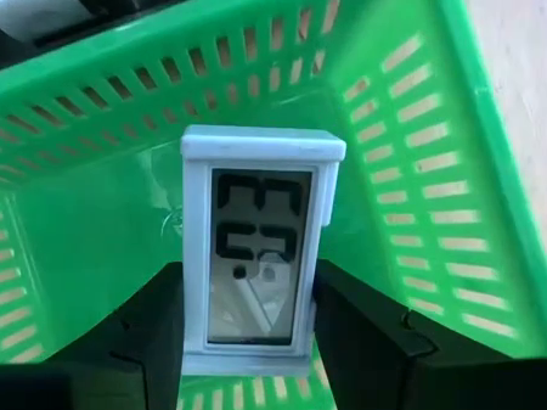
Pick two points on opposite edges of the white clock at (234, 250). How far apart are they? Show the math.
Physical size ≈ 3.0 cm
Edge pixels: (184, 250), (316, 250)
Size in the image = 316 − 184 = 132 px
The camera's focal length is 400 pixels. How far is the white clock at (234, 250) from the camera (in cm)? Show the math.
Depth = focal length × physical size ÷ size in the image = 400 × 3.0 ÷ 132 = 9.1 cm
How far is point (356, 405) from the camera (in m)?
0.077
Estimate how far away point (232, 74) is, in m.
0.112
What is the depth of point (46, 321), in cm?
14.3
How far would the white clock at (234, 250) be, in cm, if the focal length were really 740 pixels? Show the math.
Depth = focal length × physical size ÷ size in the image = 740 × 3.0 ÷ 132 = 16.8 cm
